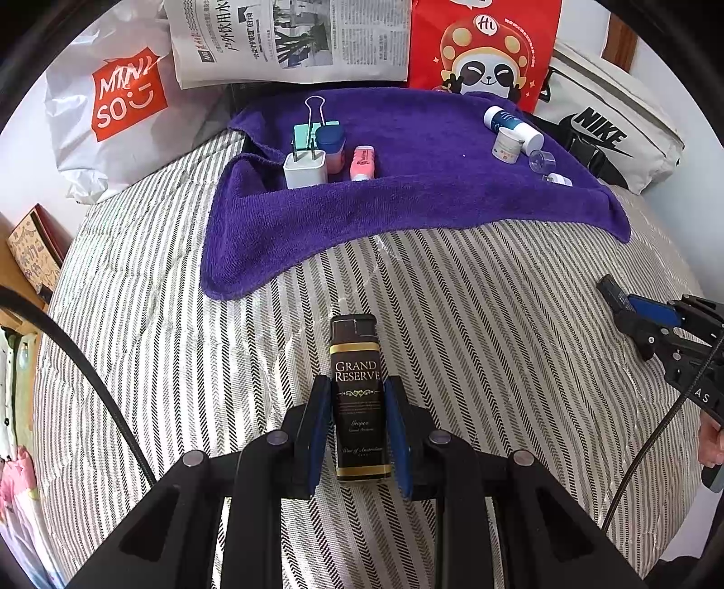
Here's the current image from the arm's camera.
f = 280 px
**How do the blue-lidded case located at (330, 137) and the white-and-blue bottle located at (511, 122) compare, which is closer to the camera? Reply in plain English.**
The blue-lidded case, I think.

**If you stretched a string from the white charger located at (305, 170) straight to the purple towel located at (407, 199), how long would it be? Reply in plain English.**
0.067 metres

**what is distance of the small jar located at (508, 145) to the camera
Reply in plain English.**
It's roughly 0.208 metres from the lens.

